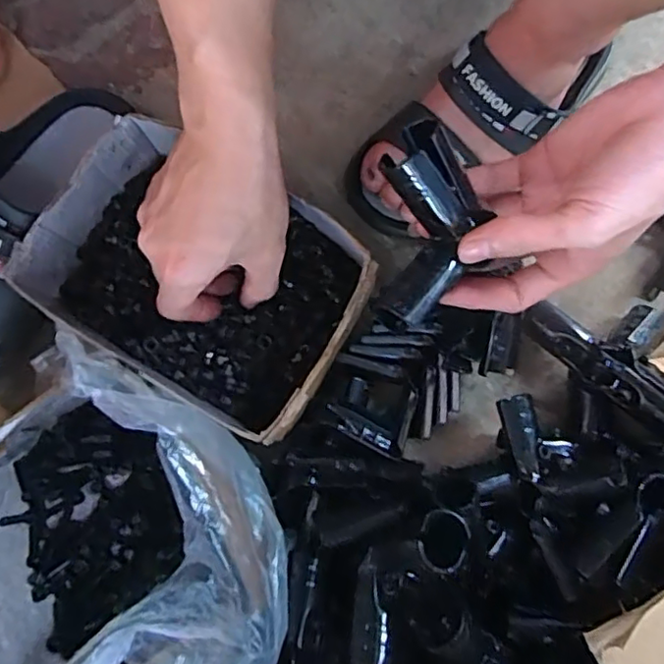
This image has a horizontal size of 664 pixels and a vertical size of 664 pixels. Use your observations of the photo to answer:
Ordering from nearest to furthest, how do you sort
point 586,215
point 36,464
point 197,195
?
point 586,215 < point 197,195 < point 36,464

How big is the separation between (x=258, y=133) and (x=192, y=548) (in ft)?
0.742

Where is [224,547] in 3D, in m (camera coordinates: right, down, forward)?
(-0.057, 0.115, 0.347)

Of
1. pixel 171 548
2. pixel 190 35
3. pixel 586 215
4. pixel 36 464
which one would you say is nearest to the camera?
pixel 586 215

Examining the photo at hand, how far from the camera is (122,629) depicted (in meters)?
0.356

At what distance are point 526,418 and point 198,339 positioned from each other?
230mm

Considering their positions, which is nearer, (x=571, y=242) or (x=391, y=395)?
(x=571, y=242)

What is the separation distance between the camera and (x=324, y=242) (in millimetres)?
453

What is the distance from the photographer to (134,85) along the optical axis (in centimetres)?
52.8

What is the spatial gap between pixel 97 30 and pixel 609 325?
49.2cm

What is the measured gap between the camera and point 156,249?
1.210 ft

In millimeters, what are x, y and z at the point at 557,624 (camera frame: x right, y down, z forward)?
(133, 171, 369)

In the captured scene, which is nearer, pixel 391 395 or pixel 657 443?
pixel 657 443

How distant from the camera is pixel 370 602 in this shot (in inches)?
14.58

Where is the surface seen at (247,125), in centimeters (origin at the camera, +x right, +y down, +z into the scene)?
(-4.6, -11.3, 33.4)

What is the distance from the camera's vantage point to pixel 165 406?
38.4cm

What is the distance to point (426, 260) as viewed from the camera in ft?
1.059

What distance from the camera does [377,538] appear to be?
1.271 feet

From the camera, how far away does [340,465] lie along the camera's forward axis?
0.438 metres

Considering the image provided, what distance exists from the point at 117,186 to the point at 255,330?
15.0 cm

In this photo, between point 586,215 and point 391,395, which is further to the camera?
point 391,395

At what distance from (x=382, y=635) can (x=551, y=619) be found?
0.101m

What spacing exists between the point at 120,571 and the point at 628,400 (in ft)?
1.201
